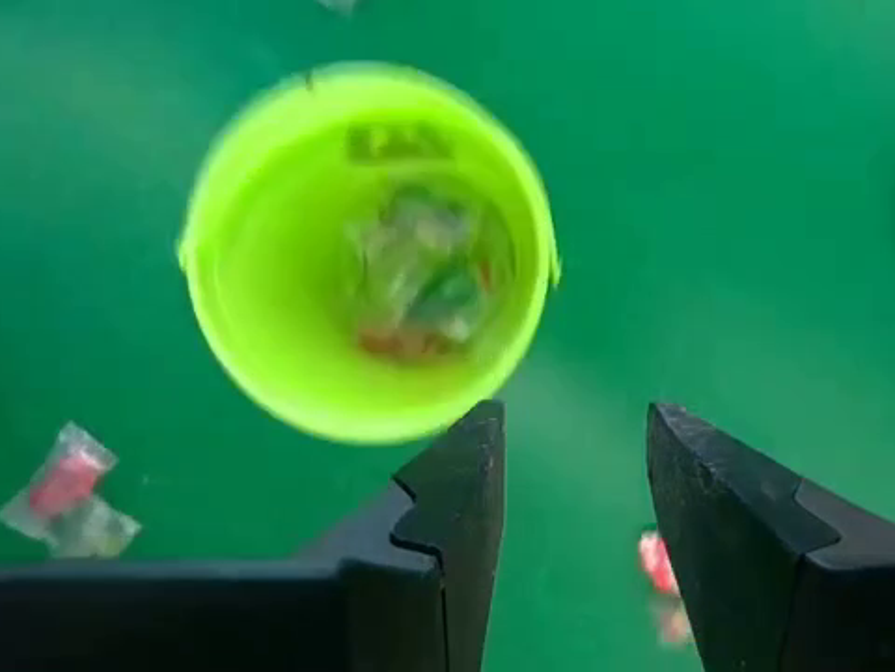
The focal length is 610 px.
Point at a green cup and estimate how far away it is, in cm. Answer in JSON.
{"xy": [360, 129], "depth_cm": 27.8}
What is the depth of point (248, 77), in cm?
35.1
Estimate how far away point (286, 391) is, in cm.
25.4
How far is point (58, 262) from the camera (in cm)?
36.5
